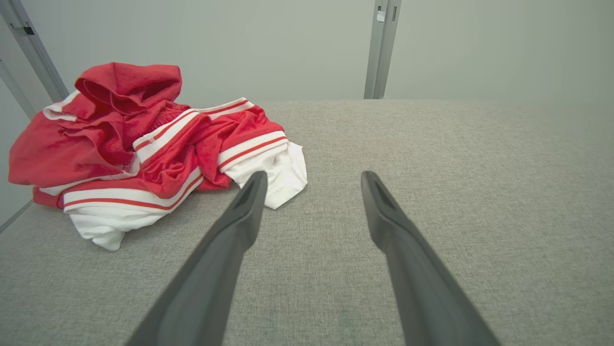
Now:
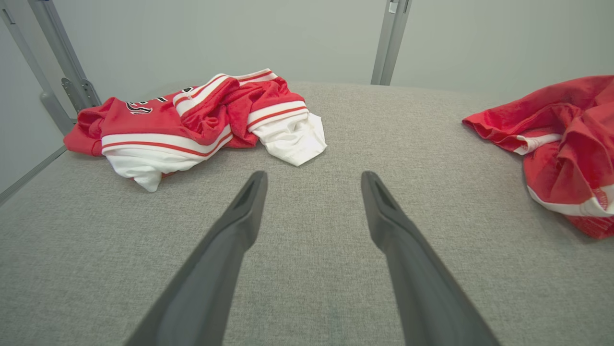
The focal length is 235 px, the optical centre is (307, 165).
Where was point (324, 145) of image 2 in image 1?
[304, 181]
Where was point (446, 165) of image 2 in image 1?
[443, 196]
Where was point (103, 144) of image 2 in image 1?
[65, 202]
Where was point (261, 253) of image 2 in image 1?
[228, 325]
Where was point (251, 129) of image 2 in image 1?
[223, 169]
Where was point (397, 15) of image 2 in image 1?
[386, 23]
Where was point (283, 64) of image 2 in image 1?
[272, 81]
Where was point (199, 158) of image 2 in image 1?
[162, 212]
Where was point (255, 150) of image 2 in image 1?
[229, 192]
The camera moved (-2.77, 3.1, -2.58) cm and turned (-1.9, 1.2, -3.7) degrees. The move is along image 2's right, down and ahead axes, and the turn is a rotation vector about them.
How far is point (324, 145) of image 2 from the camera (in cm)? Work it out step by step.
Same point in image 1: (304, 181)
Lens distortion: small
Corrected for the turn = (304, 181) rotated by (1.9, -1.2, 3.7) degrees = (298, 173)
Shift in y = 173 - 145 = 28 px
Pixels from centre = 173 - 165 = 8 px
Depth = (focal length · move down - pixels from centre · move ahead) / shift = (235 · 3.1 - 8 · (-2.58)) / 28 = (728.5 - (-20.64)) / 28 = 749.14 / 28 = 26.8 cm
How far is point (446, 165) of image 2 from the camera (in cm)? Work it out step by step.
Same point in image 1: (443, 196)
Lens distortion: small
Corrected for the turn = (443, 196) rotated by (1.9, -1.2, 3.7) degrees = (434, 196)
Shift in y = 196 - 165 = 31 px
Pixels from centre = 196 - 165 = 31 px
Depth = (focal length · move down - pixels from centre · move ahead) / shift = (235 · 3.1 - 31 · (-2.58)) / 31 = (728.5 - (-79.98)) / 31 = 808.48 / 31 = 26.1 cm
